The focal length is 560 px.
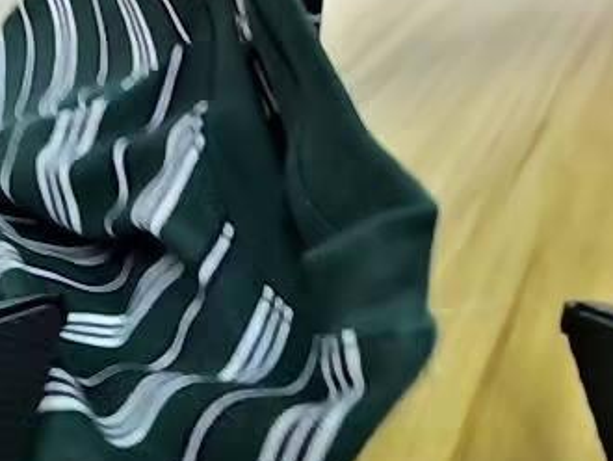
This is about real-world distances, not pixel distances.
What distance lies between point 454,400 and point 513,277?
44 millimetres

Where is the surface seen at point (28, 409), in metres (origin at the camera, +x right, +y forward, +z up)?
(-0.043, 0.084, -0.028)

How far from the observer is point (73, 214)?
0.150 m

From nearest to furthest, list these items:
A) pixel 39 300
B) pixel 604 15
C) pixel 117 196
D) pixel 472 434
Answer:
pixel 39 300, pixel 472 434, pixel 117 196, pixel 604 15

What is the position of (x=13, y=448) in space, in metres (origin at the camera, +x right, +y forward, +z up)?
(-0.043, 0.080, -0.032)

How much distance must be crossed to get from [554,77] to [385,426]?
18.5cm

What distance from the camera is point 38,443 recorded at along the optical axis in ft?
0.309

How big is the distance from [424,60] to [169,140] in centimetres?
17.4

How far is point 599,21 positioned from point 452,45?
0.067 meters

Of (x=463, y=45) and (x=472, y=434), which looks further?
(x=463, y=45)

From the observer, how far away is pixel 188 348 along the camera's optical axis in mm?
133

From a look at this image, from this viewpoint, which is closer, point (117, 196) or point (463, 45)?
point (117, 196)

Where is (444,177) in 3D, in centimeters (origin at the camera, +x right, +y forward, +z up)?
(4.8, 19.7, 1.8)

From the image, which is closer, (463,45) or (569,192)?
(569,192)

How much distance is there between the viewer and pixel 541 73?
0.247 metres

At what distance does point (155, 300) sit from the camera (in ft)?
0.469

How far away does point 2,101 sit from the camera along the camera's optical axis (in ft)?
0.637

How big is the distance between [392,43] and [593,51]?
0.099 meters

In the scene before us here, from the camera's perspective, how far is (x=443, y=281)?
15.3cm

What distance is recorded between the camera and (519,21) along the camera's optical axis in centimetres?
29.5

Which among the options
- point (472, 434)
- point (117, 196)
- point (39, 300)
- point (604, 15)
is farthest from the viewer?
point (604, 15)

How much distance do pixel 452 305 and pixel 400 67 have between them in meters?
0.169

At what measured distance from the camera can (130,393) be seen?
0.396ft
